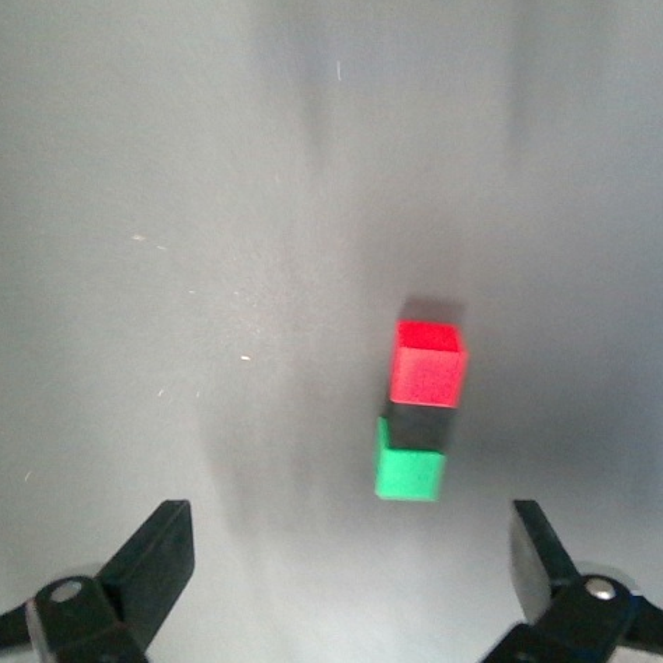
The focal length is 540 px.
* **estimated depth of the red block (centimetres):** 27.9
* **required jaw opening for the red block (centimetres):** 3.7
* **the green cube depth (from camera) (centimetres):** 31.2
